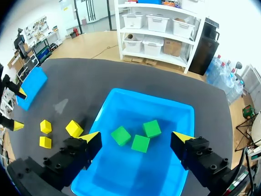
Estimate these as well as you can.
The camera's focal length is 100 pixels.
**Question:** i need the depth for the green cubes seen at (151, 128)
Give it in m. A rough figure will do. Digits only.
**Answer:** 0.18

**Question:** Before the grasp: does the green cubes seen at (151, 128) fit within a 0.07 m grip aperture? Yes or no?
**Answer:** yes

